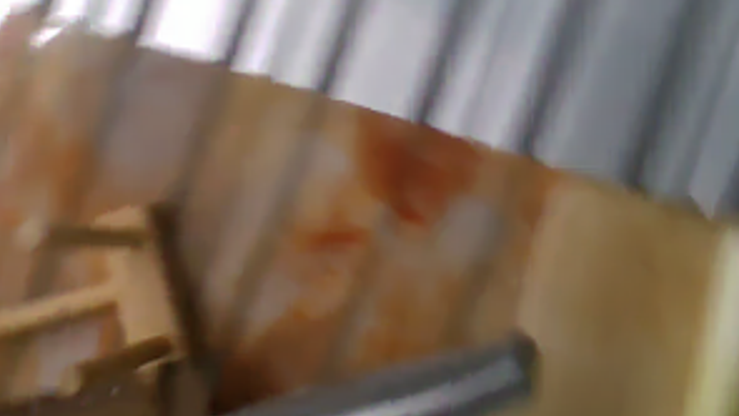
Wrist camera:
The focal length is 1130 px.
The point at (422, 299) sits 43 centimeters from the camera.
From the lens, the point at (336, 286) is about 43 centimeters away.
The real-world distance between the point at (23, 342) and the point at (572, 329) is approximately 21 centimeters.
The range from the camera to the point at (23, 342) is 43 centimeters.
